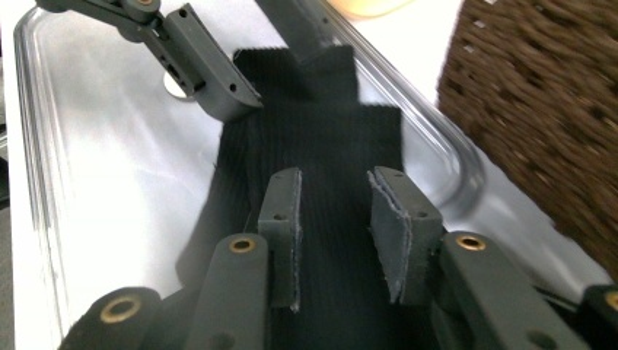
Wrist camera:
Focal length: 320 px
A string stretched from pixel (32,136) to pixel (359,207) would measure 202 millimeters.
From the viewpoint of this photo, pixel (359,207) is 115 millimeters away.
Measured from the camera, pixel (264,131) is 156 millimeters away.
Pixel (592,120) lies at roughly 102 millimeters from the camera.
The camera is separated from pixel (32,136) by 190 millimeters.
